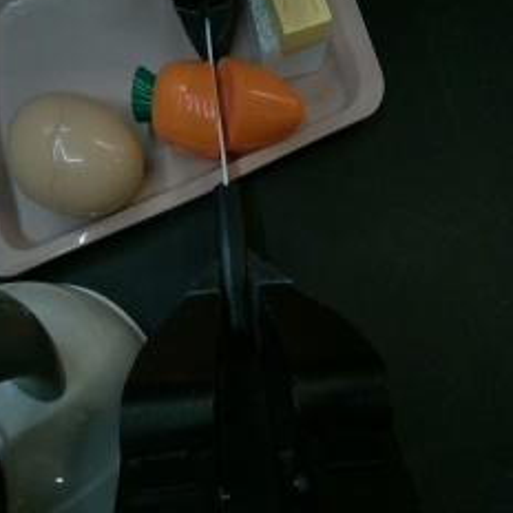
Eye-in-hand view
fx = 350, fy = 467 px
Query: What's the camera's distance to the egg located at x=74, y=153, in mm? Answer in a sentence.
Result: The depth of the egg located at x=74, y=153 is 156 mm.
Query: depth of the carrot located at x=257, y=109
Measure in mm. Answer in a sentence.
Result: Looking through the camera, the carrot located at x=257, y=109 is about 170 mm away.
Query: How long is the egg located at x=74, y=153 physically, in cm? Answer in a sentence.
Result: Based on the photo, the length of the egg located at x=74, y=153 is estimated at 6.1 cm.
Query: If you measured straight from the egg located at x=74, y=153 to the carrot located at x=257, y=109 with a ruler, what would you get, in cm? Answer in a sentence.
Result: From the egg located at x=74, y=153 to the carrot located at x=257, y=109 it is 8.7 cm.
